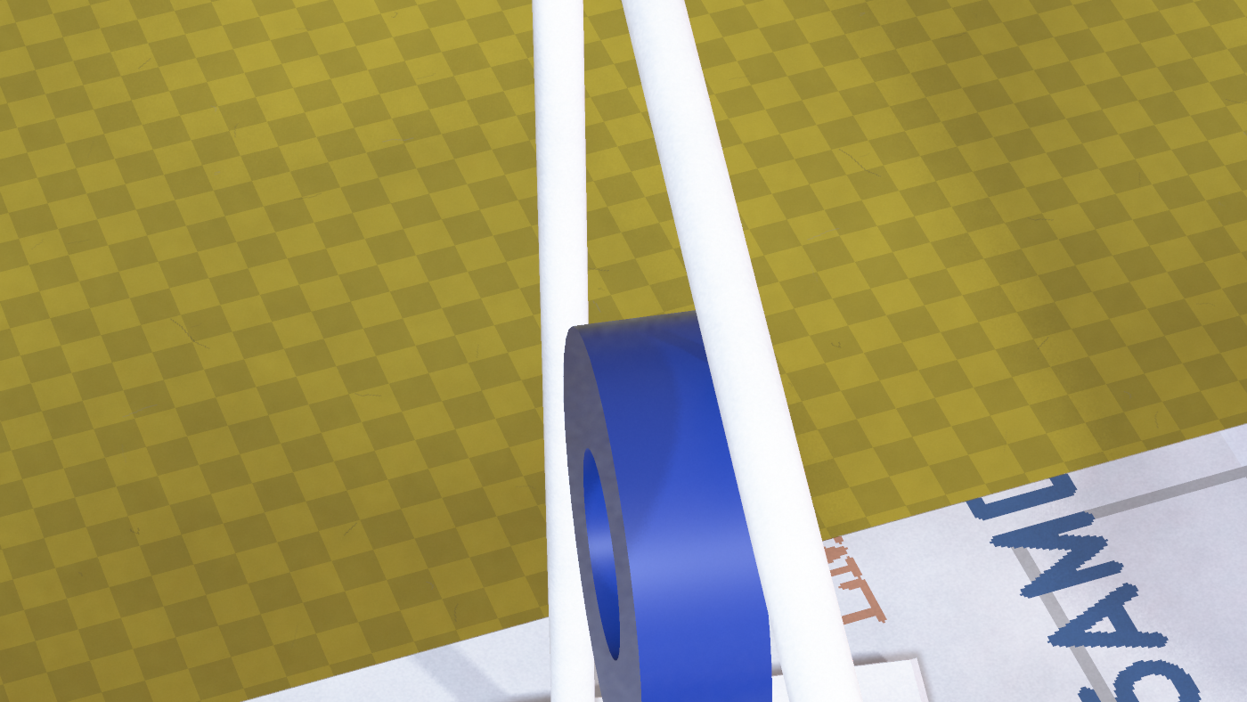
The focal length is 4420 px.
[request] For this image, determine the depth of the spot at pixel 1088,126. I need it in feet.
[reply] about 7.3 feet
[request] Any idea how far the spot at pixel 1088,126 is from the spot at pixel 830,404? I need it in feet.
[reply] about 0.8 feet
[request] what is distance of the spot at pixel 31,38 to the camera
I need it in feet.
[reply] about 7.5 feet
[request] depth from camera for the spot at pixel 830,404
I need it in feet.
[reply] about 6.9 feet
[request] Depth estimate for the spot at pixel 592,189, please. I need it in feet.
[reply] about 7.2 feet
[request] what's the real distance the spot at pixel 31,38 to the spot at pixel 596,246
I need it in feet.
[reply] about 1.1 feet
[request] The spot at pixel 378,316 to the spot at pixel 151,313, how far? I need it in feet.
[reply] about 0.4 feet
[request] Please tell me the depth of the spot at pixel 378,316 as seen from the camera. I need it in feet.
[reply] about 7.0 feet
